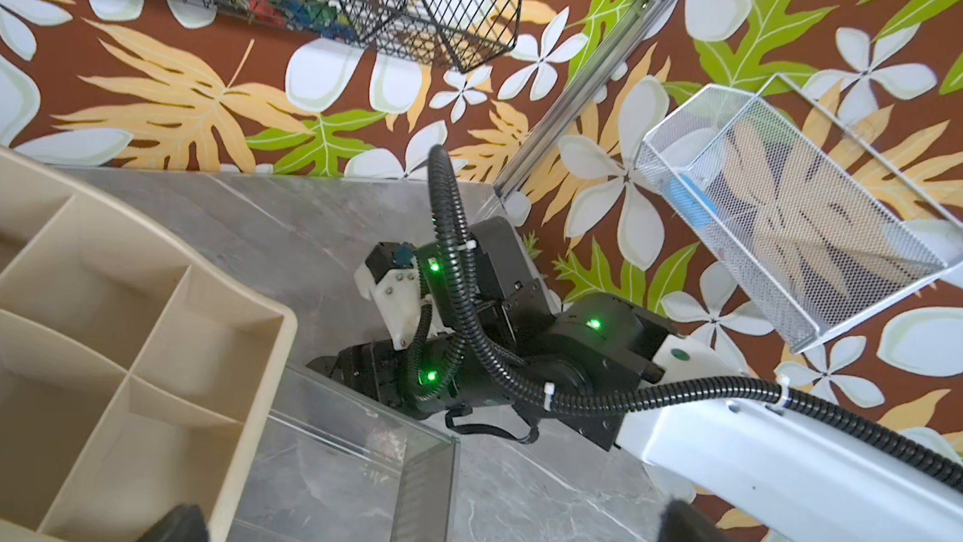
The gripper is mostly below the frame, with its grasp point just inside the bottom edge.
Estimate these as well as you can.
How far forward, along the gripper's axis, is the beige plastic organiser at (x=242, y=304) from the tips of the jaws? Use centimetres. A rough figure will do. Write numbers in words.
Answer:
thirteen centimetres
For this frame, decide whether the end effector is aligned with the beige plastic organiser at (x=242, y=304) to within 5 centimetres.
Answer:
no
